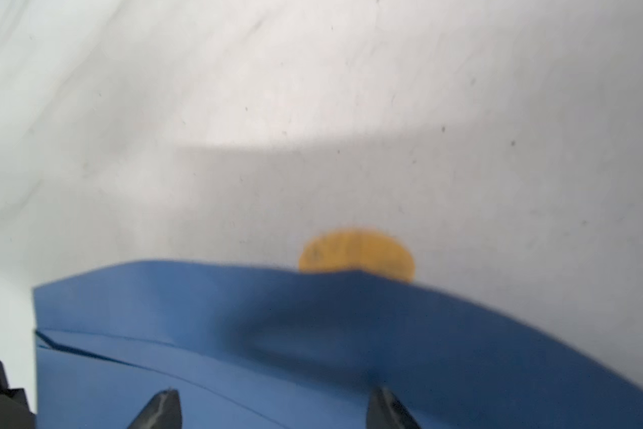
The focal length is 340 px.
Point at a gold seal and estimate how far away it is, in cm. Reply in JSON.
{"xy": [356, 257], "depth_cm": 13.1}
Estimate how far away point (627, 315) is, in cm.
8.9
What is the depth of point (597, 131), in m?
0.093
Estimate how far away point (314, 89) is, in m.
0.141
